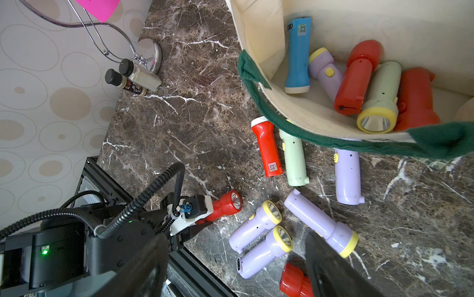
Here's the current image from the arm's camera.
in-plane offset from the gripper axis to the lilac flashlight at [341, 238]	right by 0.167 m, down by 0.152 m
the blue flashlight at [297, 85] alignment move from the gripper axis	right by 0.113 m, up by 0.046 m
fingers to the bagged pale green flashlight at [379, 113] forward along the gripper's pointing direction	0.166 m
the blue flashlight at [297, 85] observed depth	0.316 m
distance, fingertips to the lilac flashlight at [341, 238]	0.254 m
